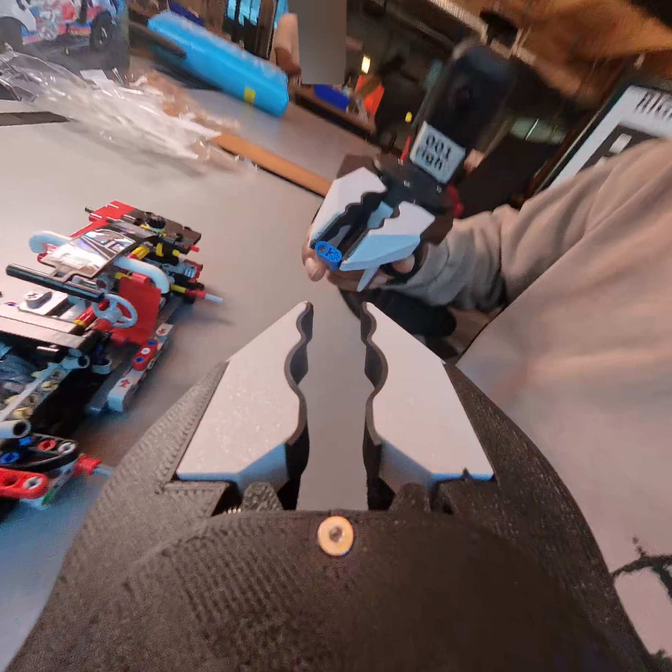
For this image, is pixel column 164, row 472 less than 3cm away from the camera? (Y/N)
N.
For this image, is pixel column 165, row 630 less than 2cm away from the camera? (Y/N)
N.
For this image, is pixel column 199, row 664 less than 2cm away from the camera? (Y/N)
N.
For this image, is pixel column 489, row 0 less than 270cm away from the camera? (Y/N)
N.
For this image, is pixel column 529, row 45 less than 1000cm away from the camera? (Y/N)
Y.
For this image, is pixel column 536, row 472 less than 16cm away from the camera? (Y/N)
Y.
